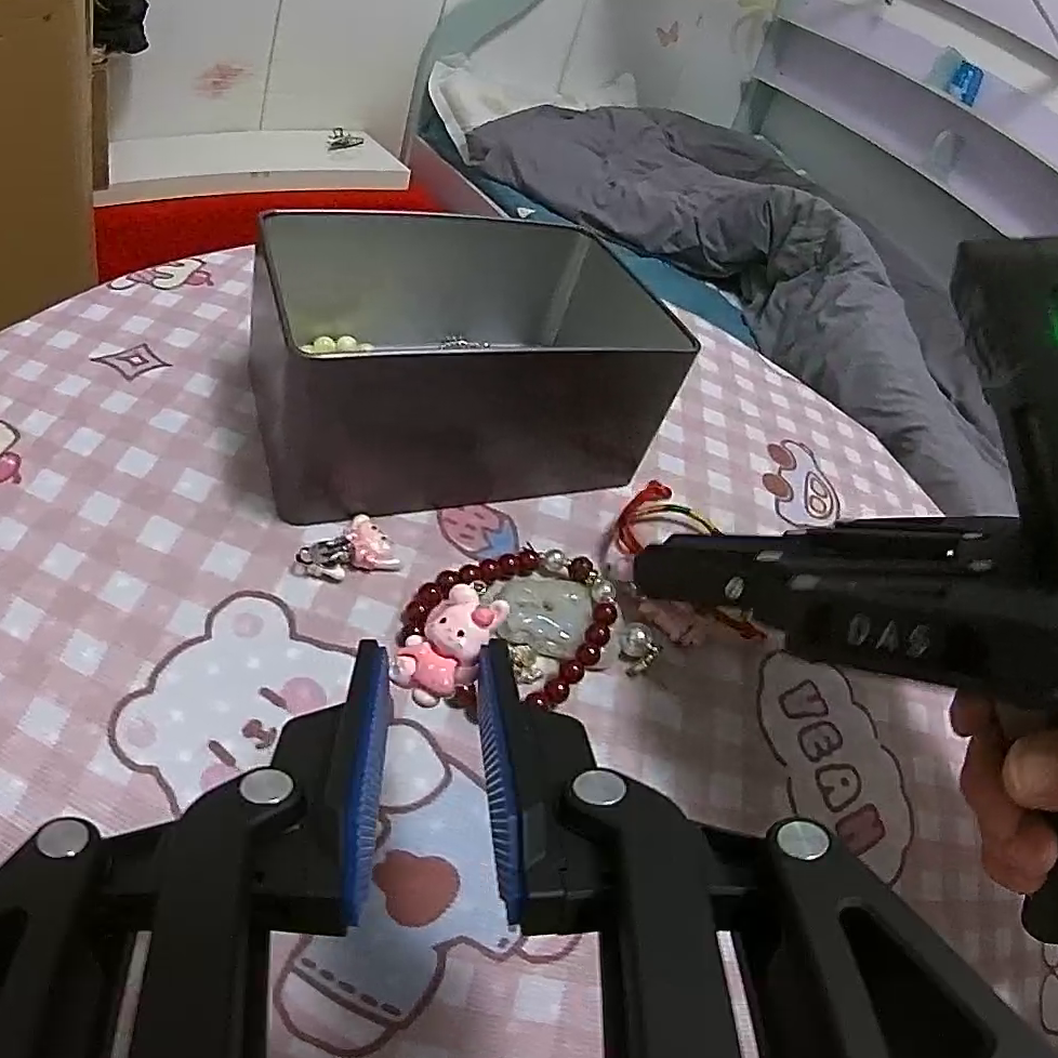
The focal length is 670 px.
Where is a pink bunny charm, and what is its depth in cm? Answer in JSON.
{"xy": [431, 664], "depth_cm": 18.6}
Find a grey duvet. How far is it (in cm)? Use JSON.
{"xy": [846, 313], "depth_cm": 80.6}
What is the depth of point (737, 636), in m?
0.22
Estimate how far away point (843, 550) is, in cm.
19.7
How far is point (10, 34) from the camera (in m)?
0.51
